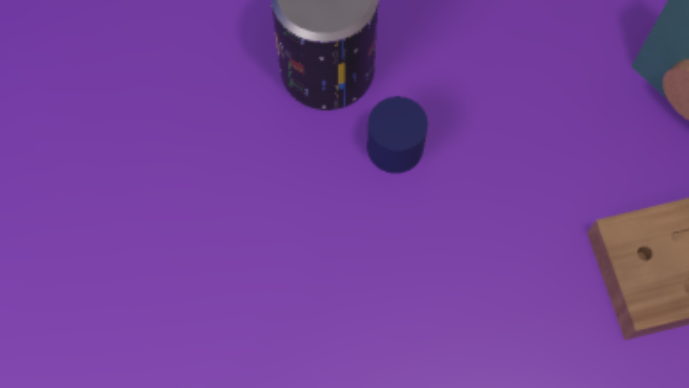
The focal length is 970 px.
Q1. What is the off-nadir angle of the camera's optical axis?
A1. 22°

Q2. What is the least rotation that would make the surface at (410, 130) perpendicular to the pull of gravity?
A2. 0°

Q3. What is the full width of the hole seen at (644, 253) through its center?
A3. 11 millimetres

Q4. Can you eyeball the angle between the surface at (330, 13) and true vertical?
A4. 90°

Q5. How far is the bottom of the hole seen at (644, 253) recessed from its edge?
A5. 14 millimetres

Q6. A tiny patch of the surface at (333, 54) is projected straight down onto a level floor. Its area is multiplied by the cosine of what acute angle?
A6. 90°

